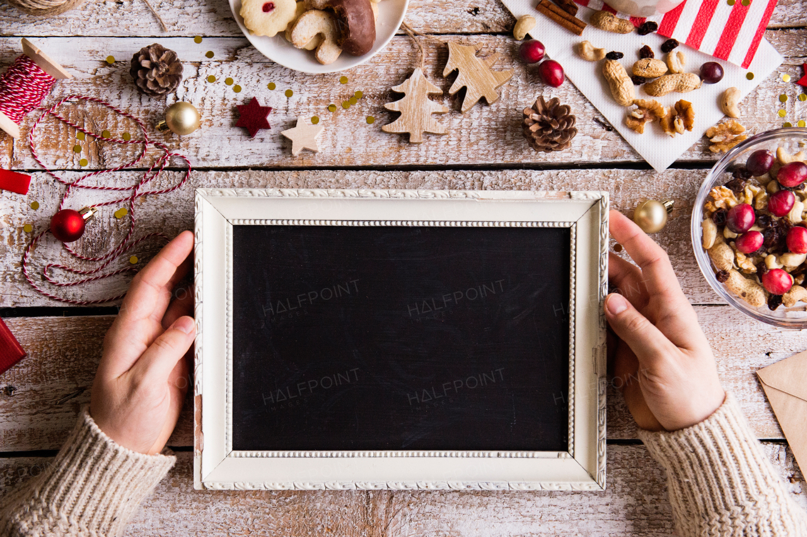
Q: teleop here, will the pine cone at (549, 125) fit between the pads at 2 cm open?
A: no
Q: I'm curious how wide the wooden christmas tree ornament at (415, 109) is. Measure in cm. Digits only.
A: 5.0
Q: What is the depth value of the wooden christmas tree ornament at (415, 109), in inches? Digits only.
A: 18.4
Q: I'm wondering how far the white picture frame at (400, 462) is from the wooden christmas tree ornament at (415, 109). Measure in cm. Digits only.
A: 27.7
